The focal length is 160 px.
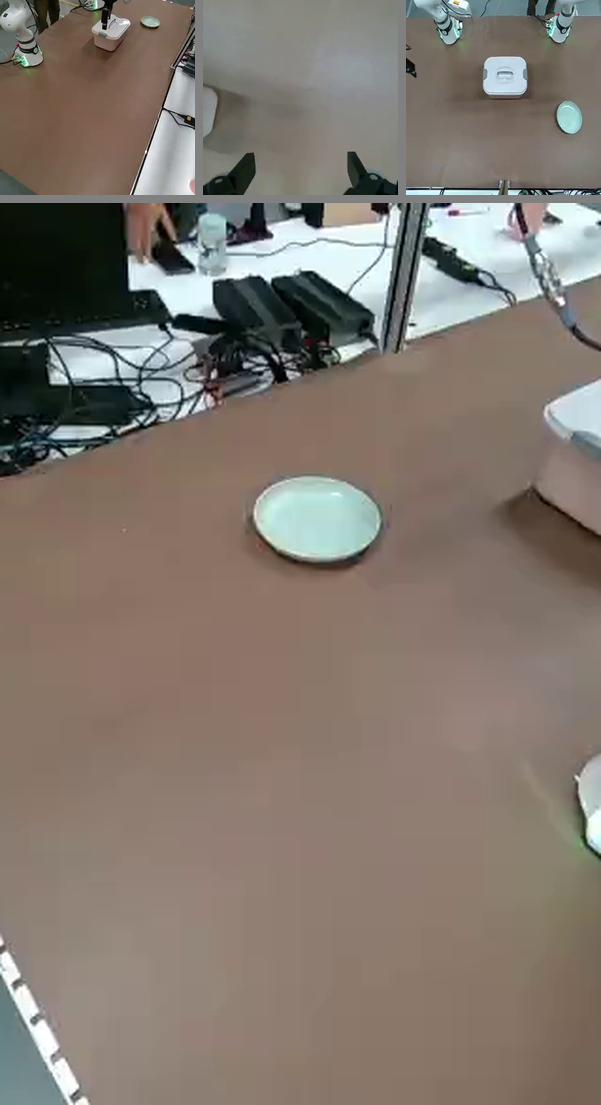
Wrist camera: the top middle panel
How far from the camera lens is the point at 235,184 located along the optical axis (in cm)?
10.9

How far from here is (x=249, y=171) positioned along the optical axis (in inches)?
5.19

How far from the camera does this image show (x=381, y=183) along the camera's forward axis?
8.9cm

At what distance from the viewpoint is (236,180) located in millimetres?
112

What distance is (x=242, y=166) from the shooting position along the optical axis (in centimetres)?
12.1

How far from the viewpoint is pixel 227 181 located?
0.330 ft

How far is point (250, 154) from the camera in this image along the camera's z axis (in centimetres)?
14.1
